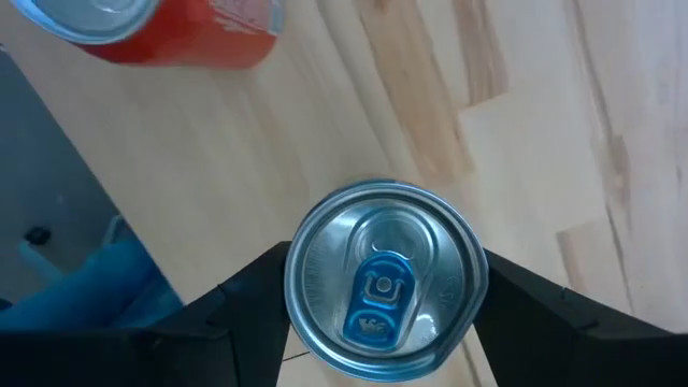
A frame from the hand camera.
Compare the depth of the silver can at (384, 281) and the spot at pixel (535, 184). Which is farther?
spot at pixel (535, 184)
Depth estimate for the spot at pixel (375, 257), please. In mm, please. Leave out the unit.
87
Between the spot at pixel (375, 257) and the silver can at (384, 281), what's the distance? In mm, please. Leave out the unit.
6
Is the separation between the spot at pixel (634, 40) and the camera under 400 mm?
yes
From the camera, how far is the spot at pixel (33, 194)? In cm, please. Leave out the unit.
127
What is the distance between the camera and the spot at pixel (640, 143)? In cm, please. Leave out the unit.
27
